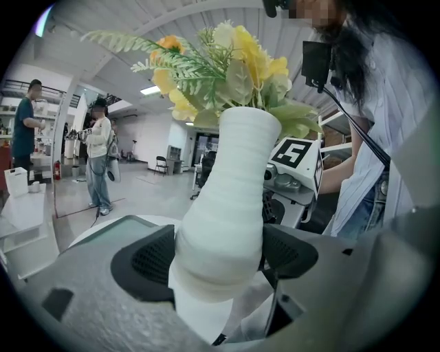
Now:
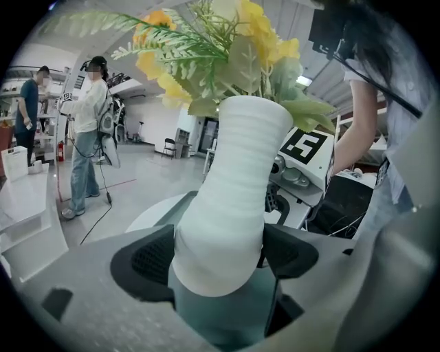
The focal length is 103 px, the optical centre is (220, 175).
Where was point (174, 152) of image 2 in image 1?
[167, 169]
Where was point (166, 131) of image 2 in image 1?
[158, 149]
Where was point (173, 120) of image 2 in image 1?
[164, 138]
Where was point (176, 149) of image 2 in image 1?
[168, 166]
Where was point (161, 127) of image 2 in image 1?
[153, 145]
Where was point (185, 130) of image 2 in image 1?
[177, 147]
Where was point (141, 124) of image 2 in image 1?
[135, 142]
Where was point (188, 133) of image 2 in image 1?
[179, 150]
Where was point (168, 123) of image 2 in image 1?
[160, 141]
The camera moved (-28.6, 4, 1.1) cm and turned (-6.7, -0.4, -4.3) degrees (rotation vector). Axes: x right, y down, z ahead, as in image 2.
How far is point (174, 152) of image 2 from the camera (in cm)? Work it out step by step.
In image 1: (167, 169)
Lens distortion: small
Without the rotation = (167, 169) rotated by (6.7, 0.4, 4.3) degrees = (168, 153)
Disparity in x = 168 - 174 = -6 px, too small to triangulate
Depth by eye: about 397.6 cm
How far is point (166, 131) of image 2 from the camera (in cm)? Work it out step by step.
In image 1: (158, 149)
Lens distortion: too large to triangulate
Depth by eye: about 382.8 cm
